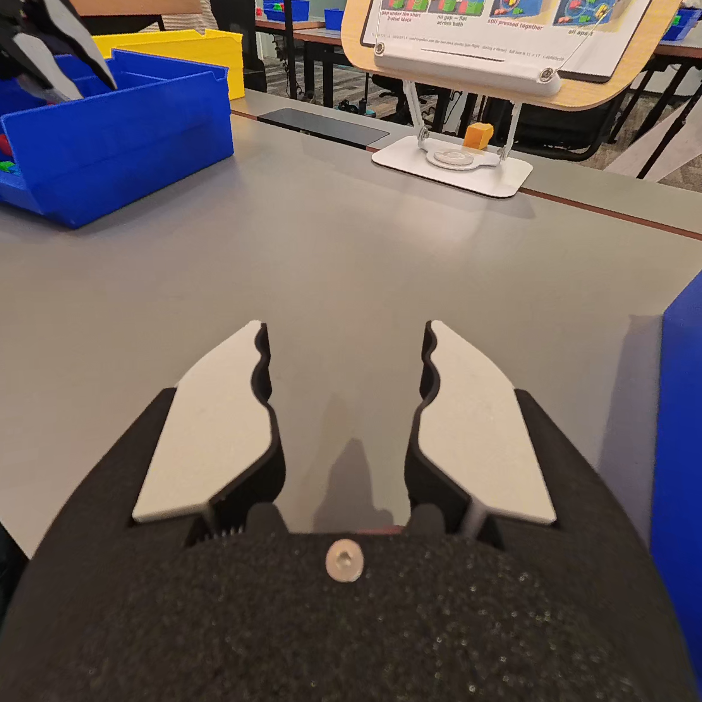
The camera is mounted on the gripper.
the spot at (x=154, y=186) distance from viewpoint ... 38.6 cm.
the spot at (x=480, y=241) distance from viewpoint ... 35.1 cm.
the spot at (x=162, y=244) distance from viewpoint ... 31.6 cm.
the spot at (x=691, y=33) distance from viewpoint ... 157.6 cm.
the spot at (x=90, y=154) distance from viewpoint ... 31.1 cm.
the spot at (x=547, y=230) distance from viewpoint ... 37.2 cm.
